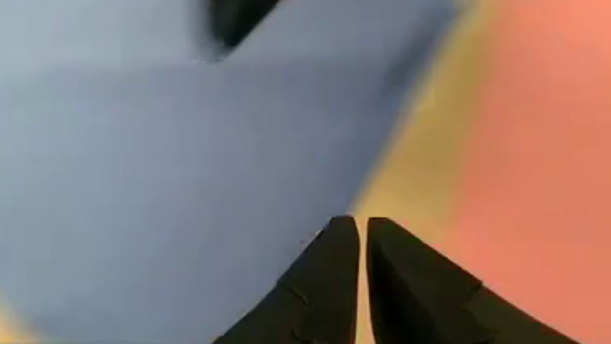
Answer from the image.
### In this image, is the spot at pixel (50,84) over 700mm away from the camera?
No

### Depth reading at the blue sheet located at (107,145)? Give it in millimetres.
275

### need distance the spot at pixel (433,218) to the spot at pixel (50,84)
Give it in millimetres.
223

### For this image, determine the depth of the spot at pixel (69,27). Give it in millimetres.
313

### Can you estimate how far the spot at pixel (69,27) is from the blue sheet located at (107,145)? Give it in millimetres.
90

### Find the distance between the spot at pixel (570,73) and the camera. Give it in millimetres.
231

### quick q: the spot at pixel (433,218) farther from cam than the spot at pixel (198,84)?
No

